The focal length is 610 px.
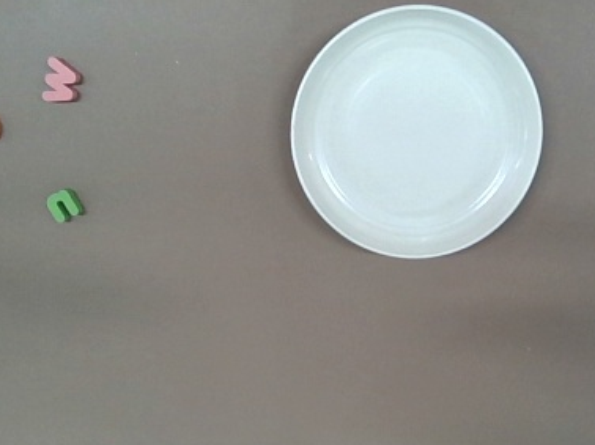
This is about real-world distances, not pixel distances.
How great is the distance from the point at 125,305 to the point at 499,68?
1.260 feet

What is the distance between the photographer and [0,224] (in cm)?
56.7

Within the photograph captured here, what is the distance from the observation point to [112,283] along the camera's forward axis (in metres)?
0.568

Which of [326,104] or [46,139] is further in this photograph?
[46,139]

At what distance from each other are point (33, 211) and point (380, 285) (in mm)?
309

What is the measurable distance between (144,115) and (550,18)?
33.7 centimetres

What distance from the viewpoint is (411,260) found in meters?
0.525

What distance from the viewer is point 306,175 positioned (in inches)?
19.62

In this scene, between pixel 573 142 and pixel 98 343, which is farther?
pixel 98 343

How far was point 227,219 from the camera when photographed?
53.9cm

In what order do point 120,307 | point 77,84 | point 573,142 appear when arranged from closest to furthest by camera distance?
point 573,142, point 77,84, point 120,307

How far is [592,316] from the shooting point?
1.684 ft

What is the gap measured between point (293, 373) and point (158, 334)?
129 millimetres

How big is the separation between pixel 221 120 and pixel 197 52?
0.183 feet

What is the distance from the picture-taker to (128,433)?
0.605 meters

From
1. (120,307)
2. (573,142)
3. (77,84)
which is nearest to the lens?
(573,142)

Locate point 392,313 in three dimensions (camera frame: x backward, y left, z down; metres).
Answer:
(-0.539, -0.086, 0.082)

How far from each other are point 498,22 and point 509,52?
3.3 cm

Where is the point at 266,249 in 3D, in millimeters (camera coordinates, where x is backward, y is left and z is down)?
(-541, 25, 24)

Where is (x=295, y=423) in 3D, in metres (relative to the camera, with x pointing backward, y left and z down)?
(-0.578, 0.002, 0.193)

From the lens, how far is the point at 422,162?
19.63 inches

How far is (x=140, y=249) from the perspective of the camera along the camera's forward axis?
1.825 ft
